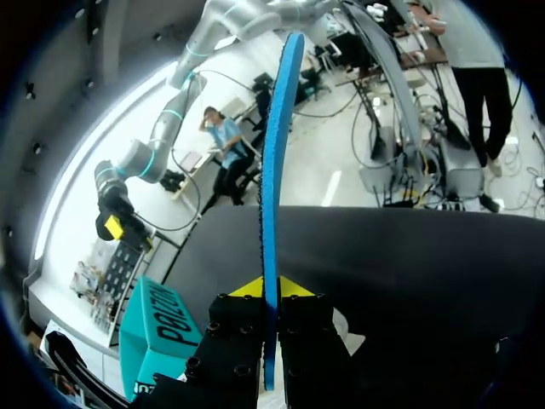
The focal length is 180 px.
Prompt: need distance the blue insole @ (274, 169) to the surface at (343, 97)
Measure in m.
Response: 3.42 metres

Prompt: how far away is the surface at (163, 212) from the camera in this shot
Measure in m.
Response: 2.54 metres

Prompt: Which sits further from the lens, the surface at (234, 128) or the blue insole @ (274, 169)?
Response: the surface at (234, 128)

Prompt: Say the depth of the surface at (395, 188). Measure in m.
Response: 0.88 metres

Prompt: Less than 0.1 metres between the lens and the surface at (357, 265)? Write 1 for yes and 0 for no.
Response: 0

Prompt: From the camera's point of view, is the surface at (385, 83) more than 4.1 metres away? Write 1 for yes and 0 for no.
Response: 0

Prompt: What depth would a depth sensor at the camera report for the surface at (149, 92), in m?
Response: 2.17 metres

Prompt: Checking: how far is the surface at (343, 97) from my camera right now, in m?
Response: 2.57 metres

